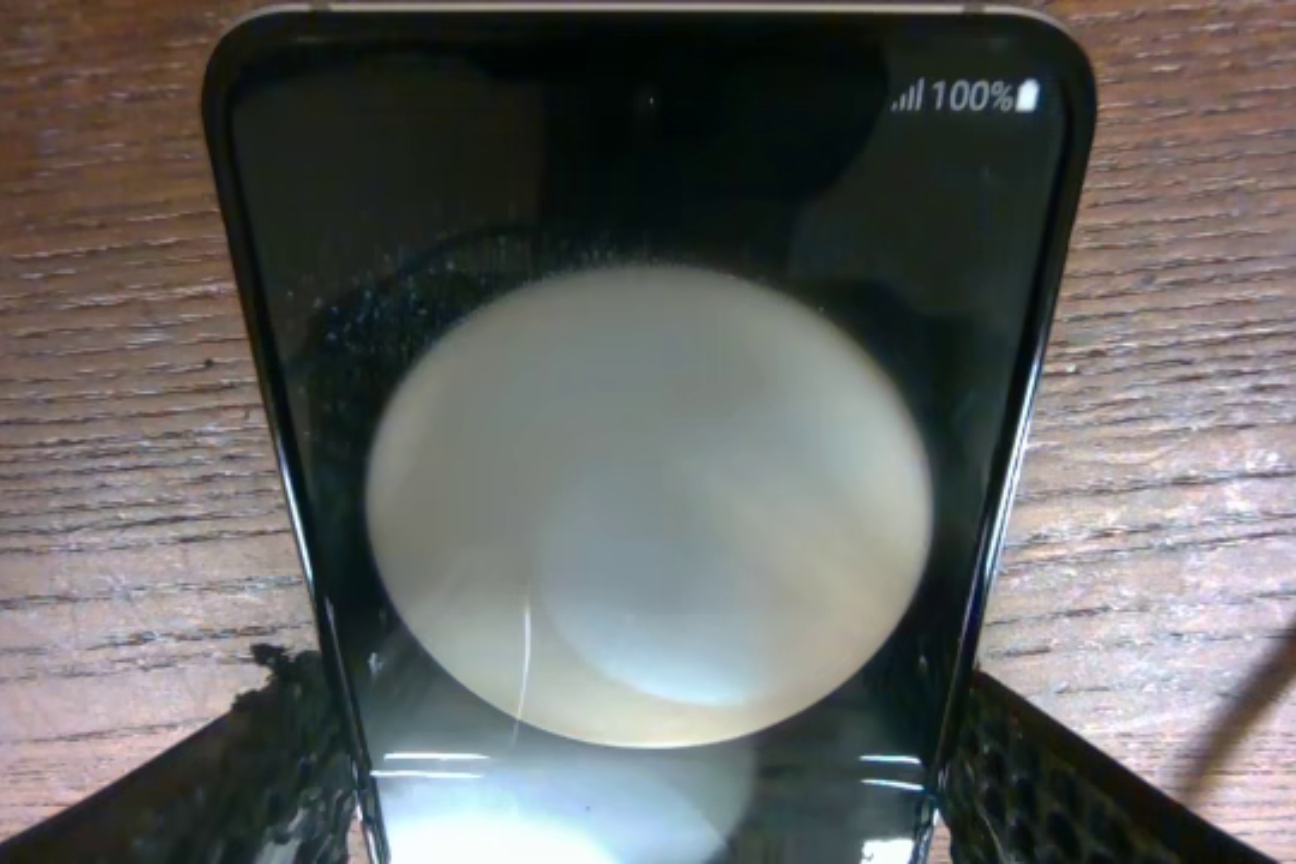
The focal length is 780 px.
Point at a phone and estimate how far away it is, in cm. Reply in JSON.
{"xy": [622, 181], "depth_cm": 6.1}
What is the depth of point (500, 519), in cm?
7.2
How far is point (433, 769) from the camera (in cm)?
8.9
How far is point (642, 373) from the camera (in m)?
0.066
